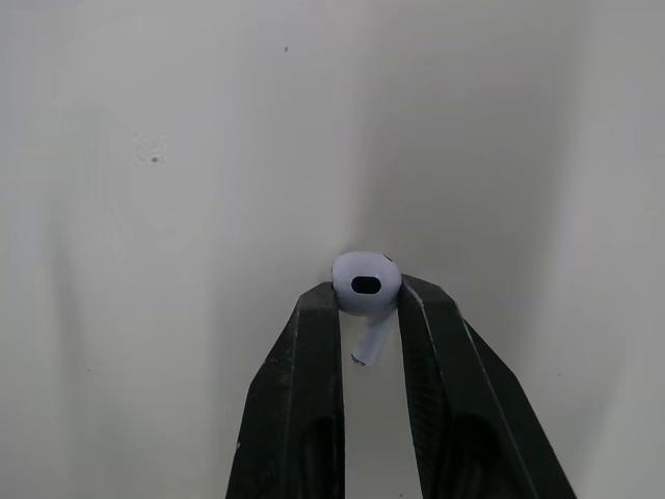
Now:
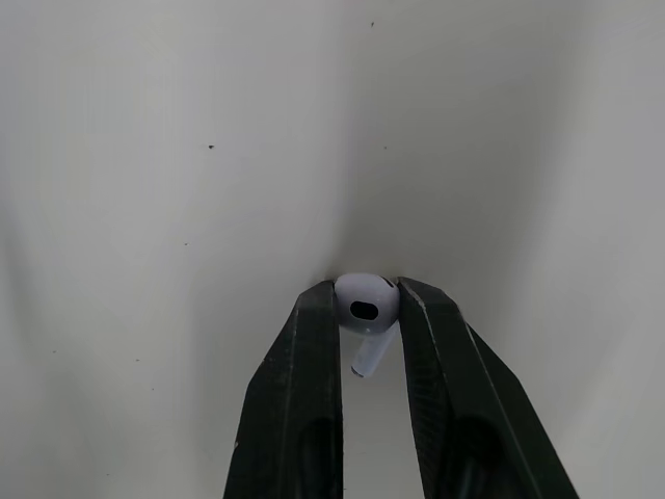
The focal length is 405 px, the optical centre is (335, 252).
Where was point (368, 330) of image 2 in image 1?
moved
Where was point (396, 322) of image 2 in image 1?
on the gripper
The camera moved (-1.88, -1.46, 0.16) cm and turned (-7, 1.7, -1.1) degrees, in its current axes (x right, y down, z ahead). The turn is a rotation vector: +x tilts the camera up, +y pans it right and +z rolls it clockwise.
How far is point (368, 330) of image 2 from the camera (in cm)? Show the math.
Same point in image 1: it moved, so can't triangulate
Depth by eye: about 9.2 cm
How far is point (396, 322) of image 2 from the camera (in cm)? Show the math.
Same point in image 1: it moves with the camera, so can't triangulate
Depth by eye: about 9.4 cm
